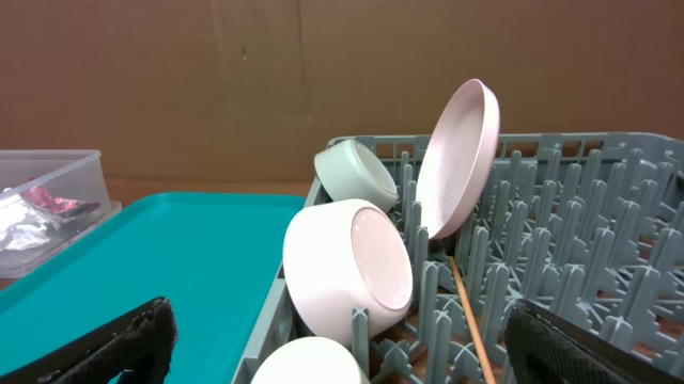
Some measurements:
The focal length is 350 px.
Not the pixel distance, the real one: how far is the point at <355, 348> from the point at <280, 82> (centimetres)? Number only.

47.3

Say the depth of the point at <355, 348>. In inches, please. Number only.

9.2

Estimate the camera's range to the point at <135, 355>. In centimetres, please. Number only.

7.8

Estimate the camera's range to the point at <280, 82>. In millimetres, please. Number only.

590

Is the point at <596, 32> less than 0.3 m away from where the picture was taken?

no

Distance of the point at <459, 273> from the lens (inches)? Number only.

14.8

